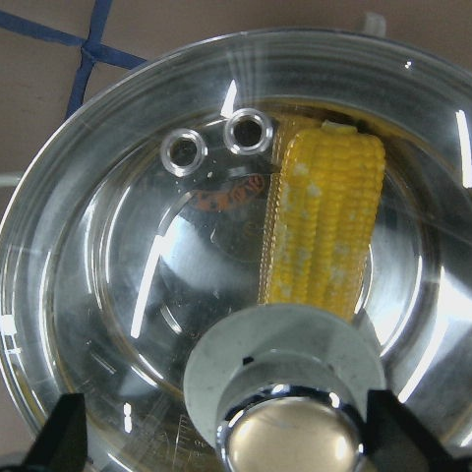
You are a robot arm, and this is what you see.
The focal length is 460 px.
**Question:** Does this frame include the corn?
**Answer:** Yes.

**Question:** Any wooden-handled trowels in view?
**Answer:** No.

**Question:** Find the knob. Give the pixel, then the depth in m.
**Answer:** (284, 393), 0.138m

